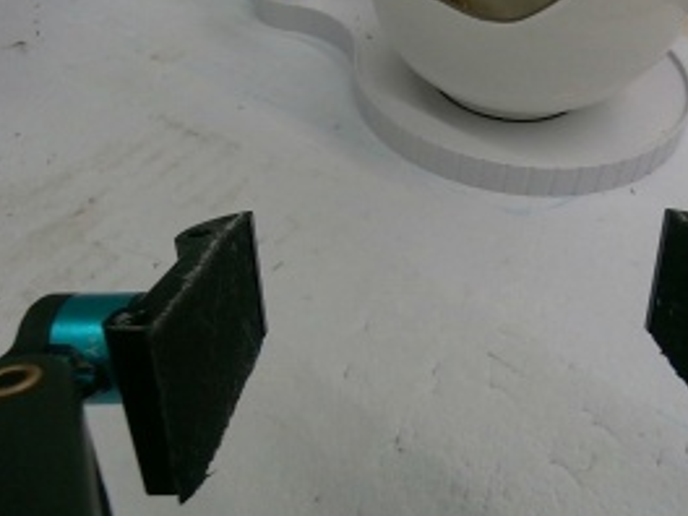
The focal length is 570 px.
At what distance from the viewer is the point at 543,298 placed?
0.650 feet

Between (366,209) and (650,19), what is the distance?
0.411 feet

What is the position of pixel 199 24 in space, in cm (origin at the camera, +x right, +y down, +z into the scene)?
(-8.2, -13.4, 34.2)

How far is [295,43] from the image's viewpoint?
0.323m

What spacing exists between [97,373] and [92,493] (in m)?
0.031

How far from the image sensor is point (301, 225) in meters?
0.228

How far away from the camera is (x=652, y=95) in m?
0.261

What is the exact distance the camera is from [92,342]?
0.085m

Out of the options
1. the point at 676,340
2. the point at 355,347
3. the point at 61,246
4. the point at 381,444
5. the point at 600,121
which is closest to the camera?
the point at 676,340

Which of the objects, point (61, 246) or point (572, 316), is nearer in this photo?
point (572, 316)

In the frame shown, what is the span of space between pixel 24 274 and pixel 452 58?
176 mm

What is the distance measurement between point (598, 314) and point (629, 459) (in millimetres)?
54

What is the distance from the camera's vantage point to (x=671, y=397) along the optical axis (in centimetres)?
16.9

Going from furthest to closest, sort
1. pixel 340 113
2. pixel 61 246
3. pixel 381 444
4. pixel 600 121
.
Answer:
pixel 340 113, pixel 600 121, pixel 61 246, pixel 381 444

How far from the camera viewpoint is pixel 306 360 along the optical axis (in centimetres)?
18.6

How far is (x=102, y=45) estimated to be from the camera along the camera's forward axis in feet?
1.074

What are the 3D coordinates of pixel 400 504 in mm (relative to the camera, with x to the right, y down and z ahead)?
(16, 69, 154)

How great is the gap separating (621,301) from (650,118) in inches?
4.12

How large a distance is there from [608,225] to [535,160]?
4.0 cm

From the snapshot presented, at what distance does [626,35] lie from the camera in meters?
0.193

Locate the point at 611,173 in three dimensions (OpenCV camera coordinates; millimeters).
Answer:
(115, -36, 232)

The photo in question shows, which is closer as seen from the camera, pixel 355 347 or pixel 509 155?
pixel 355 347

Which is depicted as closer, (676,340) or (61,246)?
(676,340)
